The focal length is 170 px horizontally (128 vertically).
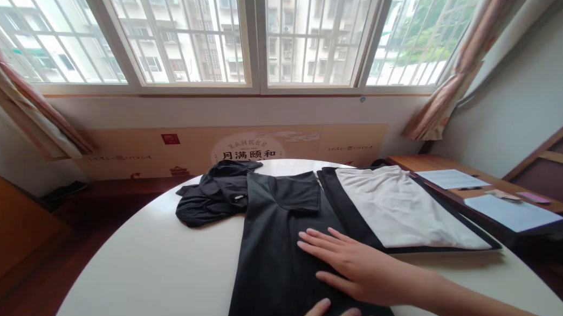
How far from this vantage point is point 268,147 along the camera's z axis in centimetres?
139.4

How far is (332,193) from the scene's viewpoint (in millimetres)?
471

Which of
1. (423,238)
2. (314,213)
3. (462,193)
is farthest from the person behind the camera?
(462,193)

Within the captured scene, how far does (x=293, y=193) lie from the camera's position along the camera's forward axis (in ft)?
1.57

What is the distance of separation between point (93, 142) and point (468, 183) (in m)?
2.35

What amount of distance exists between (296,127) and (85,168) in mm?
1644

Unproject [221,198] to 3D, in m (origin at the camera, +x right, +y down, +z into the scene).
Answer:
(-0.156, 0.139, 0.435)

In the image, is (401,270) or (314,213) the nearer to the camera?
(401,270)

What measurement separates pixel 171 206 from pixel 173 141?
1.02 meters

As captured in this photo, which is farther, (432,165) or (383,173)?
(432,165)

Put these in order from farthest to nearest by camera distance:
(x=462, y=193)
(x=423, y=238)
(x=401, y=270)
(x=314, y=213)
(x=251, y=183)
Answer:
(x=462, y=193) > (x=251, y=183) > (x=314, y=213) > (x=423, y=238) > (x=401, y=270)

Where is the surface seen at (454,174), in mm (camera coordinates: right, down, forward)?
(1096, 145, 1118)

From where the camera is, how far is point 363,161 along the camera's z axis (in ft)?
5.46

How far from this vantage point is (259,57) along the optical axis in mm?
1083

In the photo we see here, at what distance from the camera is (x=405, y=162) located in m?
1.31

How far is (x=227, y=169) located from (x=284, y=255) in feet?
1.26

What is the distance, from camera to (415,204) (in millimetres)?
412

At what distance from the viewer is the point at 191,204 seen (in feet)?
1.38

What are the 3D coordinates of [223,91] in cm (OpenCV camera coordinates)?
(-38.2, -57.6, 114.7)

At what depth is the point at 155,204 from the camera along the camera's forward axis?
44.5cm

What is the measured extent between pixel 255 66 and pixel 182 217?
3.877ft

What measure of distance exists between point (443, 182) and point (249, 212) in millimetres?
1209
